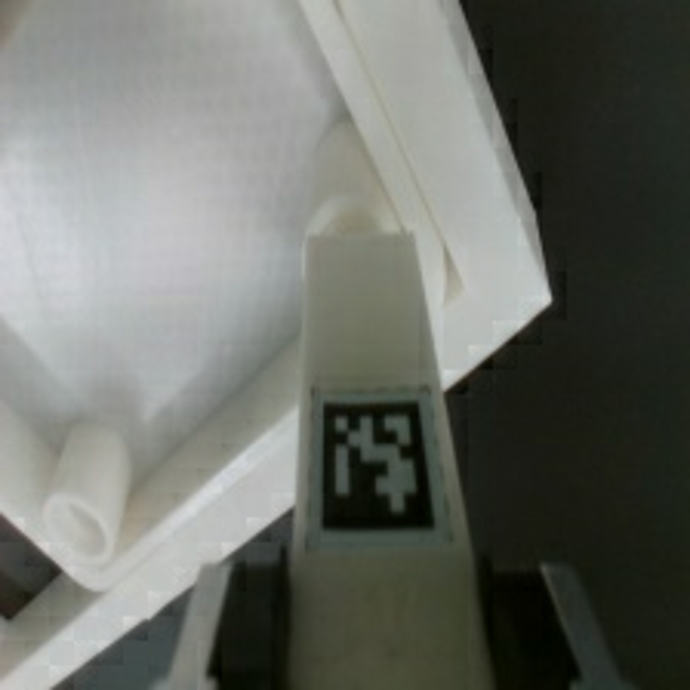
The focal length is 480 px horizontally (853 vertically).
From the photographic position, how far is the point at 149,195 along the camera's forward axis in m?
0.18

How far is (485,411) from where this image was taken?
225 mm

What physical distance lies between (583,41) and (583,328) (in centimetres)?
7.3

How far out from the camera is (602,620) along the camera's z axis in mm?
290

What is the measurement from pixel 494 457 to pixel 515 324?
83 mm

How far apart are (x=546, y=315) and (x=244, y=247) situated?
124 mm

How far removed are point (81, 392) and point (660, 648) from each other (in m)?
0.34

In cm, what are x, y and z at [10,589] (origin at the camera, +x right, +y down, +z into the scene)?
(-22.6, 9.4, 32.4)

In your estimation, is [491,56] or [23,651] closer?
[491,56]

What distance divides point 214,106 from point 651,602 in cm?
27.8

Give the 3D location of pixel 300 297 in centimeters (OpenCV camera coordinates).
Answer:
(-2.0, -1.0, 19.9)

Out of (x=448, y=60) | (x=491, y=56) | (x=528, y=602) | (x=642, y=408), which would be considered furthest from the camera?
(x=642, y=408)

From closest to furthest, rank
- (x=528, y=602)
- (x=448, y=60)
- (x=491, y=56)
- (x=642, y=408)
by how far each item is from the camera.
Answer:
(x=528, y=602) < (x=448, y=60) < (x=491, y=56) < (x=642, y=408)

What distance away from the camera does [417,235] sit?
153 mm

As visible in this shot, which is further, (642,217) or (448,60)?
(642,217)

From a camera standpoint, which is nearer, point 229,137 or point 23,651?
point 229,137

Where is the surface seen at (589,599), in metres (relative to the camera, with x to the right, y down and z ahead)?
(0.138, 0.084, 0.282)

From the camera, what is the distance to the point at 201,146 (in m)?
0.17

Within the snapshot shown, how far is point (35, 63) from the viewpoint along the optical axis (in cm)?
16.6

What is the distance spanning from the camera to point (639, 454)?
23.1cm

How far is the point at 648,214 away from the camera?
179 millimetres

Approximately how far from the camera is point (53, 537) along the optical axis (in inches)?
9.21

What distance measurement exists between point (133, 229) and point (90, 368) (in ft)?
0.19
